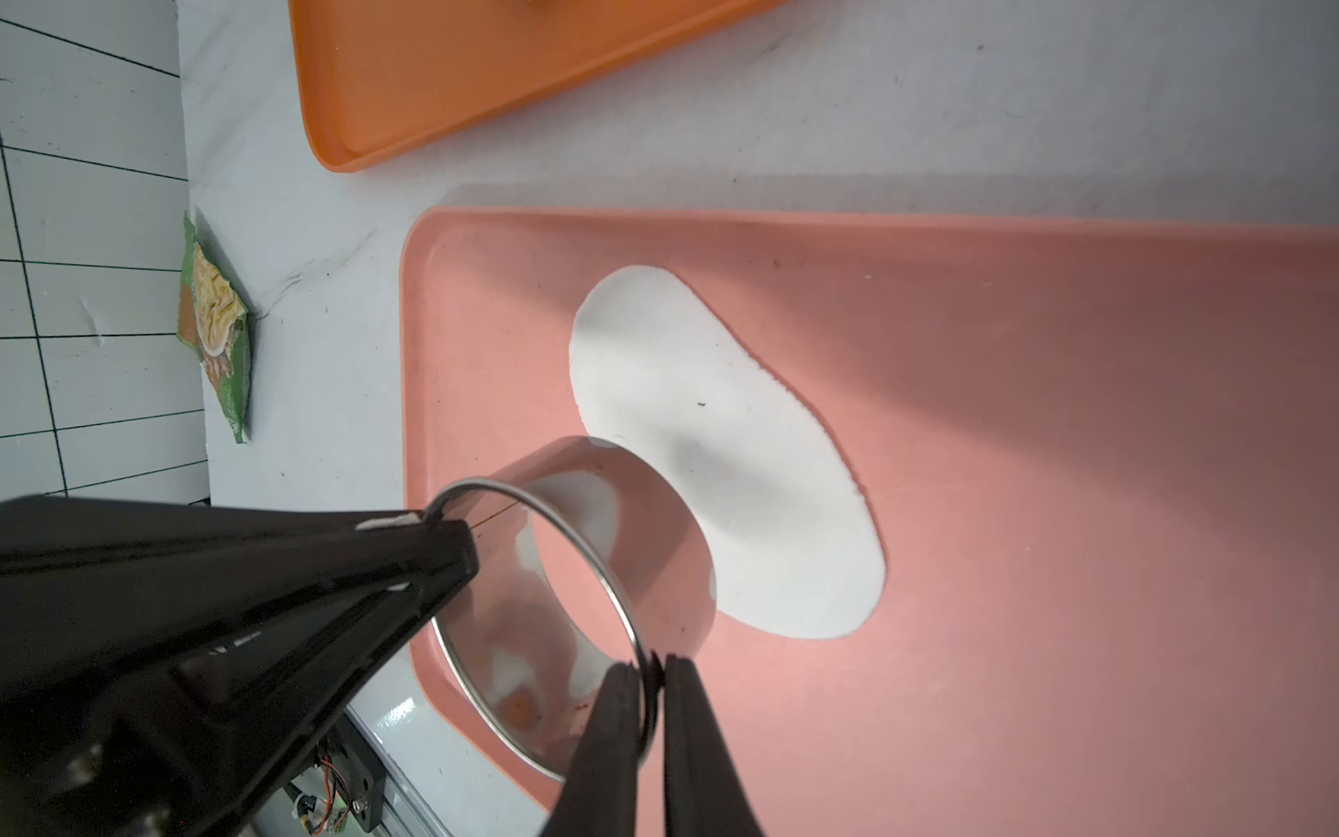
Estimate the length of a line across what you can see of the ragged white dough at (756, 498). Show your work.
True size ≈ 15.1 cm
Endpoints: (597, 285), (854, 629)
Apparent size = √((854 − 597)² + (629 − 285)²) = 429 px
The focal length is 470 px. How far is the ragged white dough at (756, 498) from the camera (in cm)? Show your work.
Distance = focal length × true size / apparent size = 470 × 15.1 / 429 = 16.5 cm
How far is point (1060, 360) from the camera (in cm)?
11.9
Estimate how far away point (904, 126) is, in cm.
13.0
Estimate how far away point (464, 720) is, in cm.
29.3
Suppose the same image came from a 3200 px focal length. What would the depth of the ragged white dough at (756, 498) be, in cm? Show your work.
Distance = focal length × true size / apparent size = 3200 × 15.1 / 429 = 112.6 cm
